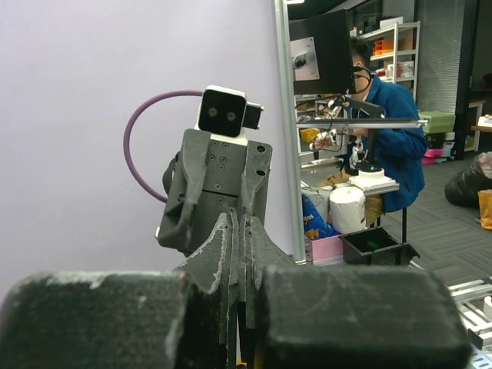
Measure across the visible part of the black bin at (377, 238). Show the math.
Physical size ≈ 17.4 cm
Edge pixels: (343, 245), (411, 246)
Size in pixels = √((411 - 343)² + (246 - 245)²) = 68 px
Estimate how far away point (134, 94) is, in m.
0.710
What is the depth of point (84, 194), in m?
0.742
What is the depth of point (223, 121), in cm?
28.6
